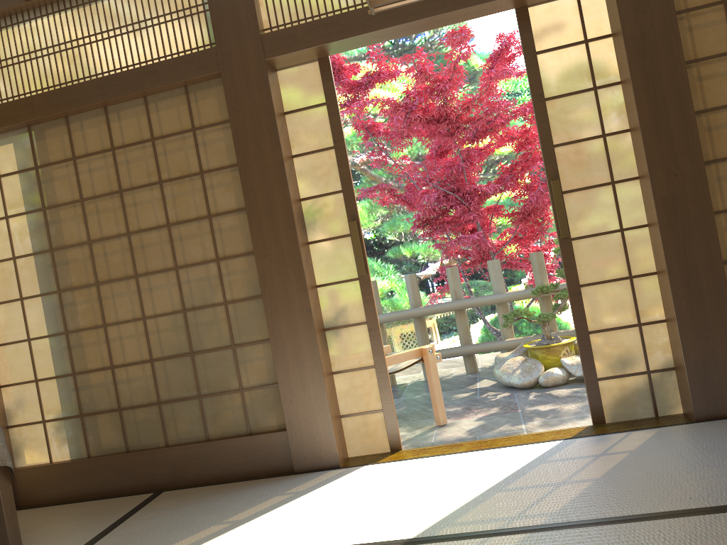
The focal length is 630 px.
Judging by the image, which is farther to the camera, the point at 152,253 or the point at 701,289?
the point at 152,253

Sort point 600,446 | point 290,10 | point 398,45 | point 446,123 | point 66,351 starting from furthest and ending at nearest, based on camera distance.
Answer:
point 398,45, point 446,123, point 66,351, point 290,10, point 600,446

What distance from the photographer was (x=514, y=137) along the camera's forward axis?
670 centimetres

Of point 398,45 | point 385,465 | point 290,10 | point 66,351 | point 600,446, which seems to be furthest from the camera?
point 398,45

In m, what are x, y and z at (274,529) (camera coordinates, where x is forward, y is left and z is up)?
(2.65, 0.38, -1.08)

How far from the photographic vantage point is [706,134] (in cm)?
308

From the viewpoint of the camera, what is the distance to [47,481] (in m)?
3.74

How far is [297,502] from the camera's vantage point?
9.60 ft

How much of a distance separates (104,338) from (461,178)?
3.87 m

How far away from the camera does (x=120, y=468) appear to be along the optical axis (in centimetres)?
365

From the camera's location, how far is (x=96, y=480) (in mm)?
3681

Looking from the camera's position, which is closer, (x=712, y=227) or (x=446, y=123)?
(x=712, y=227)

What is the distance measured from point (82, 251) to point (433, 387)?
2.37 meters

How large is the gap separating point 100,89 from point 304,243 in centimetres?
146

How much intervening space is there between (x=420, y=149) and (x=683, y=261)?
680 cm

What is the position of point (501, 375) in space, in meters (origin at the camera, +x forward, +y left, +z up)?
(5.06, -1.11, -0.83)

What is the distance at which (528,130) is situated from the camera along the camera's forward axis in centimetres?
655

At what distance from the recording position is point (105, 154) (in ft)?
12.0

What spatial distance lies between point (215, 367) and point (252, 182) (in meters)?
1.07

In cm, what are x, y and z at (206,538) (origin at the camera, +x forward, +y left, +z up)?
(268, 67, -114)

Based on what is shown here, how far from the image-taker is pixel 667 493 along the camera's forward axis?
229 cm

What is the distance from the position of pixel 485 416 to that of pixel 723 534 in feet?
7.74

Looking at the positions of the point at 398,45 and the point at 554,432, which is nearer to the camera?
the point at 554,432
